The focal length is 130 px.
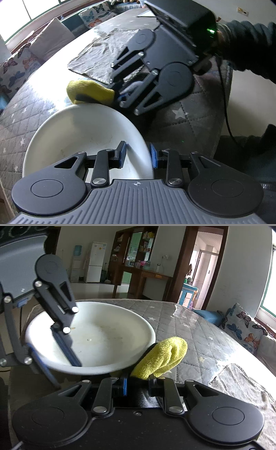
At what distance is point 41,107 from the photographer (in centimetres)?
28.1

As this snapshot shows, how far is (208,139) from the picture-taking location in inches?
6.85

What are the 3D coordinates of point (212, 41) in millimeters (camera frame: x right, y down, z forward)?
(74, -72, 98)

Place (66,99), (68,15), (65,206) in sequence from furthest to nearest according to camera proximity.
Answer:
(68,15) → (66,99) → (65,206)

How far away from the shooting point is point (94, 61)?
34.7cm

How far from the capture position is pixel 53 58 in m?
0.46

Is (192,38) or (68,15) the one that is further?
(68,15)

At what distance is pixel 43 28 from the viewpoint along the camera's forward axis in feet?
3.95

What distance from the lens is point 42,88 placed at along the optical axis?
33.4cm

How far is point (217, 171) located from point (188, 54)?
12.4 cm

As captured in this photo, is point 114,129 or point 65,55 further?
point 65,55

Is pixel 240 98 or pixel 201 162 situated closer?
pixel 201 162

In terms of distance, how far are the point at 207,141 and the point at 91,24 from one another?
6.836 ft

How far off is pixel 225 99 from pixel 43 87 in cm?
49.8

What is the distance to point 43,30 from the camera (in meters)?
1.04

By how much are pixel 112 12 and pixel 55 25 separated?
1079mm

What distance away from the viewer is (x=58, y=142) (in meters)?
0.18

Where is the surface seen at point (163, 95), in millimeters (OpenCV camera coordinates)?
(30, -21, 144)

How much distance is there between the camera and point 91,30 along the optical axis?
0.55 m

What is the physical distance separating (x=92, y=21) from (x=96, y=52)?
5.778 feet

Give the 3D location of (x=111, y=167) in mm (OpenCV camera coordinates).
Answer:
(-23, 46, 103)

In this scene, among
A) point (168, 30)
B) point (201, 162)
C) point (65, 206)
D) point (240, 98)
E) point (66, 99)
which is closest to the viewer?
point (65, 206)

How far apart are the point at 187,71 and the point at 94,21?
2.08 metres
